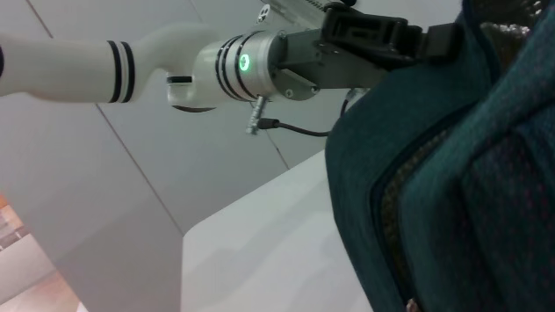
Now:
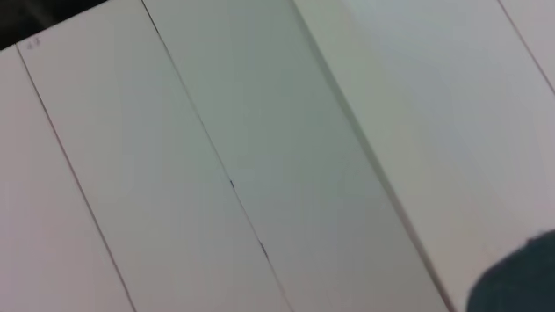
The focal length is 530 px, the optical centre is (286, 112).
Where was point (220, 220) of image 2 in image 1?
[170, 12]
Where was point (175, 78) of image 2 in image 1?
out of view
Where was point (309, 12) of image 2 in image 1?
out of view
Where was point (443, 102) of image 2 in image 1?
out of view
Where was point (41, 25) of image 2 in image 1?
out of view
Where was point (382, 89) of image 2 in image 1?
out of view
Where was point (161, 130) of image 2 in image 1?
out of view
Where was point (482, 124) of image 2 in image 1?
out of view
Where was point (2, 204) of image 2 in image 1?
out of view
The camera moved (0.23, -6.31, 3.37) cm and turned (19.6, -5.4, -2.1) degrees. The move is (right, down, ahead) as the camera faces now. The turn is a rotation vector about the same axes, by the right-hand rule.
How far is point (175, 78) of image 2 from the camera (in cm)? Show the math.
Same point in image 1: out of view, so can't triangulate
Depth by eye ≈ 144.2 cm
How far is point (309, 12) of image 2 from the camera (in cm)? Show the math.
Same point in image 1: out of view, so can't triangulate
Depth by eye ≈ 128.2 cm
